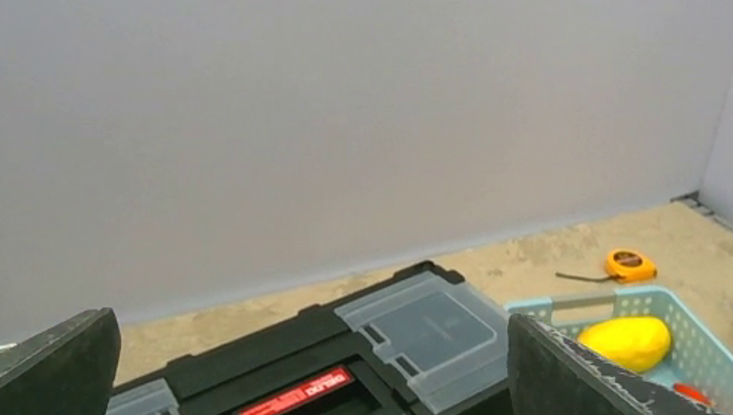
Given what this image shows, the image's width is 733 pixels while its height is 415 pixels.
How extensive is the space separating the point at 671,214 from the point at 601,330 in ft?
1.397

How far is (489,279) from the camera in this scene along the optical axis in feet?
3.114

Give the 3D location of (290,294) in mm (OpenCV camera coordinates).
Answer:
(-110, 124, 926)

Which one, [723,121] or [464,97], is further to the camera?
[723,121]

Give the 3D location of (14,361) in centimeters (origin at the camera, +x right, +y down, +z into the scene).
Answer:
(-5.7, 2.5, 10.3)

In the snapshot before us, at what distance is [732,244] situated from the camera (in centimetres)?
102.1

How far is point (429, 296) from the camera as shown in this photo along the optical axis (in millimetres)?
577

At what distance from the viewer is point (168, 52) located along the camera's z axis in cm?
75.1

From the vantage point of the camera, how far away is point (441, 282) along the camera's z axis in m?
0.593

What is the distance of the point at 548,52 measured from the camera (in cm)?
93.9

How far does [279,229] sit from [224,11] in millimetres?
304

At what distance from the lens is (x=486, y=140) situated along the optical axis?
0.968 metres

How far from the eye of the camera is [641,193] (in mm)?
1134

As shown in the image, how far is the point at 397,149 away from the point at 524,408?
79.8 cm

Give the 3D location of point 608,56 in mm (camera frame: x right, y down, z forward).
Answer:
(356, -223, 979)

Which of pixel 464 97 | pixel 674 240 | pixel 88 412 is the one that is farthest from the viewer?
pixel 674 240

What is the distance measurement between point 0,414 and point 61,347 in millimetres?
22

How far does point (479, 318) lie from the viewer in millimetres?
552

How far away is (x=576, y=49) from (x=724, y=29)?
275mm

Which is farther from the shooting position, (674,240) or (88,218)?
(674,240)

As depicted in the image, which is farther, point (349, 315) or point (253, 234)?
point (253, 234)

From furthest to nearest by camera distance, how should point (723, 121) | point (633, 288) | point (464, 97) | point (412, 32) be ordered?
point (723, 121) → point (464, 97) → point (412, 32) → point (633, 288)

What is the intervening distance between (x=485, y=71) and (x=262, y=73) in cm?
31.4
